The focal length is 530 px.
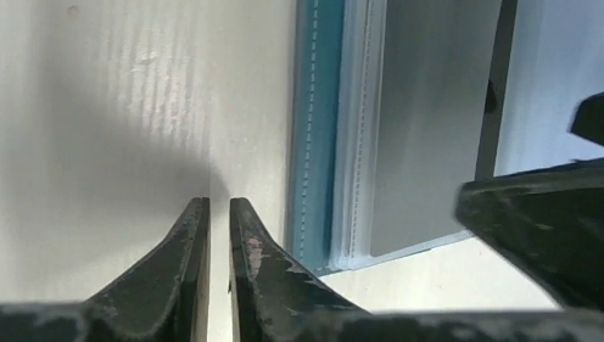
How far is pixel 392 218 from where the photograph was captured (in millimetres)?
175

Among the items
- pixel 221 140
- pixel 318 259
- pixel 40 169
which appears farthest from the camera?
pixel 318 259

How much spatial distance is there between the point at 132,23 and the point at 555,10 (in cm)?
14.0

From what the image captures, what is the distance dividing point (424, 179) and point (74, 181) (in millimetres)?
108

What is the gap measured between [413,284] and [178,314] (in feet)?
0.48

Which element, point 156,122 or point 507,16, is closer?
point 156,122

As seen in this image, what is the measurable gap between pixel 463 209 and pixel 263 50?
2.68 inches

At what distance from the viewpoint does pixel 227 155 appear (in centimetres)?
15.0

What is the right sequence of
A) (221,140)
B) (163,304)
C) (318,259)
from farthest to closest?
(318,259)
(221,140)
(163,304)

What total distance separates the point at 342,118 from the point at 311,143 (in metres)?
0.01

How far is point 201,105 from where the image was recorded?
0.14m

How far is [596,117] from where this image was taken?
177 mm

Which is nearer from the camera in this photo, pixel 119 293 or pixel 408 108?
pixel 119 293

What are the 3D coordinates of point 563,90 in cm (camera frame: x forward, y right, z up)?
(19.8, 9.1, 2.9)

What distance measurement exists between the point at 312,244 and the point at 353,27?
0.218 ft

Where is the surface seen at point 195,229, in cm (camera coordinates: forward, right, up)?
(11.2, -2.3, -1.3)

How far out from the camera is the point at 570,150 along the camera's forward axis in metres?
0.21

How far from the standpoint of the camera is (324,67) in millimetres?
151

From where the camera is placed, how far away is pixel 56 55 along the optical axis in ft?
0.39

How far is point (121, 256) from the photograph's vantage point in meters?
0.14

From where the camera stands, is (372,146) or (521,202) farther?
(372,146)

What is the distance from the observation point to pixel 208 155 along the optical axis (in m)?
0.15

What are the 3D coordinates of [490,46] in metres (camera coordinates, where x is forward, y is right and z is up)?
(0.173, 0.058, 0.039)
